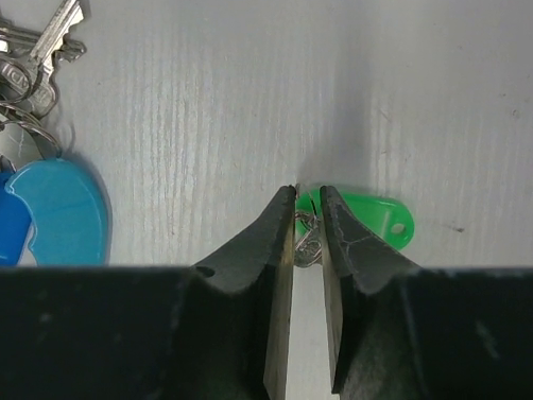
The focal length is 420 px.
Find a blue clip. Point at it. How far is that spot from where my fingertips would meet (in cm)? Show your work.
Where the fingertips would meet: pixel (308, 193), depth ≈ 14.9 cm
Blue clip: pixel (59, 193), depth ≈ 15.7 cm
Forward = object depth - fingertip depth = 15.7 - 14.9 = 0.8 cm
Right of the fingertips ≈ -9.5 cm
Down from the fingertips ≈ 0.1 cm
Straight-line distance = √(forward² + right² + down²) = √(0.8² + (-9.5)² + 0.1²) = 9.5 cm
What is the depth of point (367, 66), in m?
0.15
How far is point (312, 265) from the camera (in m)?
0.17
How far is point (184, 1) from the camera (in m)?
0.15
